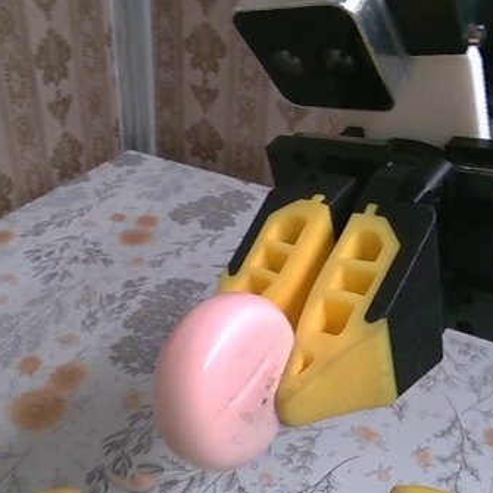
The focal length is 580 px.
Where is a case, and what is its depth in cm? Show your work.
Pixel: (222, 380)
Edges: (205, 467), (235, 293)
Span in pixels = √((235 − 205)² + (467 − 293)²) = 177 px
Physical span ≈ 4.6 cm
Depth = focal length × physical span / span in pixels = 580 × 4.6 / 177 = 15.1 cm
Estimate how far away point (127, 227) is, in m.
0.71
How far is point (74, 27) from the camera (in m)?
0.76
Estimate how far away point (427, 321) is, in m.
0.17
